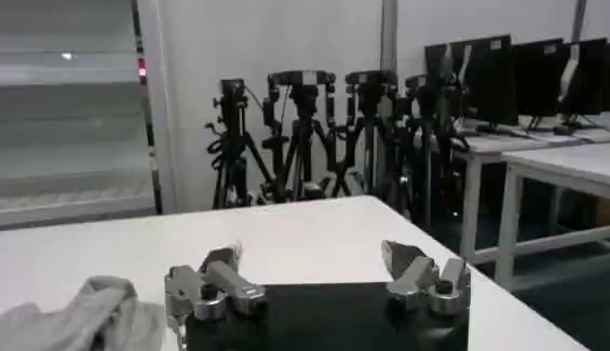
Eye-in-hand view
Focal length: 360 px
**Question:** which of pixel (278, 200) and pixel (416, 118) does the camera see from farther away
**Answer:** pixel (416, 118)

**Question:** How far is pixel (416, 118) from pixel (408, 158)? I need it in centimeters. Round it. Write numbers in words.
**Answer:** twenty centimetres

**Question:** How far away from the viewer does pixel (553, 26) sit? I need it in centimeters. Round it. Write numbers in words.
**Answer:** two hundred centimetres

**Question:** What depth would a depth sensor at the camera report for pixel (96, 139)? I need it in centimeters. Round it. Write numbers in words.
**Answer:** one hundred thirty-two centimetres

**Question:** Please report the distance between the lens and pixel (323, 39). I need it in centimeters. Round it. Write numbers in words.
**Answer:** one hundred seventy-three centimetres

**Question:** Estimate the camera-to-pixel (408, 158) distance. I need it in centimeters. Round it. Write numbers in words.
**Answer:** one hundred forty centimetres

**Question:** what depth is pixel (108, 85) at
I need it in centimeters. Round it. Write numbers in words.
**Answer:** one hundred thirty centimetres

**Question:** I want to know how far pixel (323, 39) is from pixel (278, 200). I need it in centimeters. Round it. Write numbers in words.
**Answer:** eighty-nine centimetres

